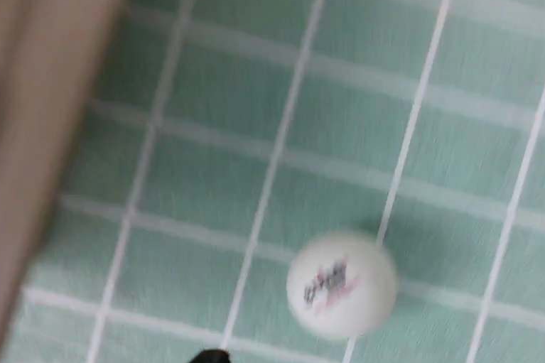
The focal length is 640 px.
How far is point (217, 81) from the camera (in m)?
0.256
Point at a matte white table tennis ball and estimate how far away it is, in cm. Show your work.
Position in the image: (342, 278)
Opposite edges: (287, 285), (397, 285)
Apparent size = 397 - 287 = 110 px
Actual size: about 3.9 cm
Distance from the camera = focal length * actual size / apparent size = 640 * 3.9 / 110 = 22.7 cm
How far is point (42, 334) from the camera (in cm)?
25.5
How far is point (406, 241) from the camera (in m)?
0.259
